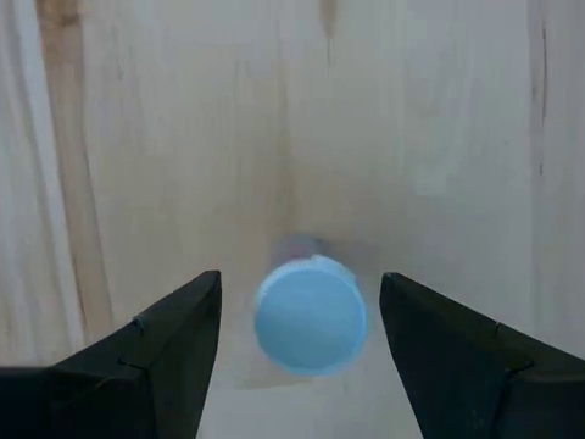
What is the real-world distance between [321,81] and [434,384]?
0.357 feet

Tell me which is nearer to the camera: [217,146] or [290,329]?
[290,329]

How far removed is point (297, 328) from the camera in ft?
0.311

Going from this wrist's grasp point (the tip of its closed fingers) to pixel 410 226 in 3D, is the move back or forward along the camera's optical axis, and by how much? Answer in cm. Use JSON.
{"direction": "forward", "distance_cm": 4.5}

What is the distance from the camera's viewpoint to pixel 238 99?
0.481 ft

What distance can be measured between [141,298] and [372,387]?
99 mm

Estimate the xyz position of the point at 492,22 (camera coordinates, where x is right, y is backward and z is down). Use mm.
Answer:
(73, -147, -72)

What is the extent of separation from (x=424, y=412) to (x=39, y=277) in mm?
146

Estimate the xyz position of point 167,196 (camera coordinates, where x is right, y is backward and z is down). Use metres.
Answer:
(-0.048, -0.150, -0.009)

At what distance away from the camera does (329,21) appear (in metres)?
0.145

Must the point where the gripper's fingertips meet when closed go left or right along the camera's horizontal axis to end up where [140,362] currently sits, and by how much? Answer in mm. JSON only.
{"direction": "left", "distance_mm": 27}

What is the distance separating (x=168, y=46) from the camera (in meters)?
0.144

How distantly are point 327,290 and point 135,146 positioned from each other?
0.317ft

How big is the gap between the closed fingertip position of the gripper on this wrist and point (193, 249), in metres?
0.061

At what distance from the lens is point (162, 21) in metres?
0.143

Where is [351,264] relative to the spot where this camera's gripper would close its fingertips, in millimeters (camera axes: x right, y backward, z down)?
(18, -45, -3)

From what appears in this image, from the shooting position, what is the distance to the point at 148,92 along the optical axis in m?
0.145

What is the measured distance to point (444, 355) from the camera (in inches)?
3.08

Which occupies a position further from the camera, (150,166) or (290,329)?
(150,166)

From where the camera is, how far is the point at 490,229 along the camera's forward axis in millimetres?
156

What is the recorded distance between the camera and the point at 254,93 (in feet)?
0.481

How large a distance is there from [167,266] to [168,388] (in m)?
0.095

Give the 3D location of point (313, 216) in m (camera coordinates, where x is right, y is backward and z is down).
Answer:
(0.008, -0.153, -0.001)

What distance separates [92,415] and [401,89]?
0.468 feet
